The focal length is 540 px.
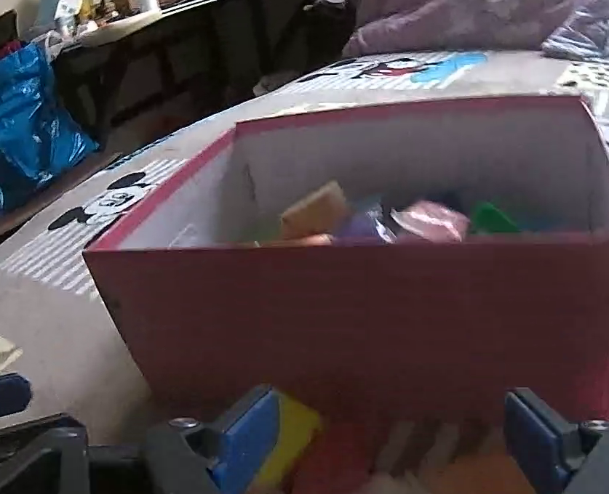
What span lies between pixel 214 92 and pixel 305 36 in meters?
0.634

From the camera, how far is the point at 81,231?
0.595 m

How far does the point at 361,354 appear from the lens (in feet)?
0.795

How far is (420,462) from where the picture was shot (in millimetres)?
237

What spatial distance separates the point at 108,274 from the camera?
0.922ft

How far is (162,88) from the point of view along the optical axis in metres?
1.996

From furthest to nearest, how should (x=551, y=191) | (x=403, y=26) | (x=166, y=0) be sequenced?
(x=166, y=0), (x=403, y=26), (x=551, y=191)

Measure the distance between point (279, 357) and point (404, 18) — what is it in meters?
0.999

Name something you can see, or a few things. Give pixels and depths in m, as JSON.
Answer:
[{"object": "pink box", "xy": [374, 314], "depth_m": 0.227}]

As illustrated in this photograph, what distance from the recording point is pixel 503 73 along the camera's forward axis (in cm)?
80.5

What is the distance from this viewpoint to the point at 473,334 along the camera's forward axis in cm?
21.5

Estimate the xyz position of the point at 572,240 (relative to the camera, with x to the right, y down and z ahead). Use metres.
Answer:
(0.098, -0.003, 0.182)

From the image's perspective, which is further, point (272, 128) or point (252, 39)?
point (252, 39)

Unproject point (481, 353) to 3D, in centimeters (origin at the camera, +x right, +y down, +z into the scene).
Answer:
(7.5, 4.6, 21.9)

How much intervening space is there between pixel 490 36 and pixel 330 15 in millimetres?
669

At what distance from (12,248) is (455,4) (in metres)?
0.920

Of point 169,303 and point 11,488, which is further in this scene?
point 169,303

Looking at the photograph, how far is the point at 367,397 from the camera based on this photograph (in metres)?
0.257
